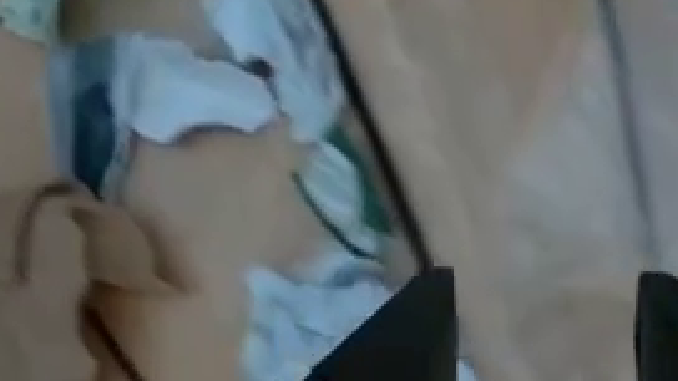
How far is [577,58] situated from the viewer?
0.25 metres

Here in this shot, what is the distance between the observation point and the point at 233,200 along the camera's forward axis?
301mm

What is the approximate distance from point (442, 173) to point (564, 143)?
0.137 feet

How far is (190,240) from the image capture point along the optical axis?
30.6 cm

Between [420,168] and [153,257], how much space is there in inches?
4.20

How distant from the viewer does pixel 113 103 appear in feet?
1.05

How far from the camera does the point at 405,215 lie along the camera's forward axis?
271mm

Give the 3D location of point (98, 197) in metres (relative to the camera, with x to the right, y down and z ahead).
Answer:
(-0.089, 0.002, 0.321)

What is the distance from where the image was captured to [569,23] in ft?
0.83

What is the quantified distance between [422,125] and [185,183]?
0.309ft

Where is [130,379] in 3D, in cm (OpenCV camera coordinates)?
(-7.4, 6.9, 30.9)

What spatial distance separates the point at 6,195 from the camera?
0.33 metres

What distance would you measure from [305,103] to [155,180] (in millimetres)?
73

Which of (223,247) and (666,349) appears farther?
(223,247)

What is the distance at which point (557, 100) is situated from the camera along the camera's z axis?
25.3cm

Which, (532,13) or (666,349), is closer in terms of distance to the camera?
(666,349)

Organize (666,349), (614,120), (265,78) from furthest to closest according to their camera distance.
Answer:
(265,78) → (614,120) → (666,349)

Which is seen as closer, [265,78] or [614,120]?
[614,120]

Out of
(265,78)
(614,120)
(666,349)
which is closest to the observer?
(666,349)

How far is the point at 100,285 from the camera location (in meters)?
0.32

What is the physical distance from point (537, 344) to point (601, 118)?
0.07m

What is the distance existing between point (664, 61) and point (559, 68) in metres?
0.03

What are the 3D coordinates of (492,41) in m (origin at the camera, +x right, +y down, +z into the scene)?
(0.052, -0.050, 0.265)
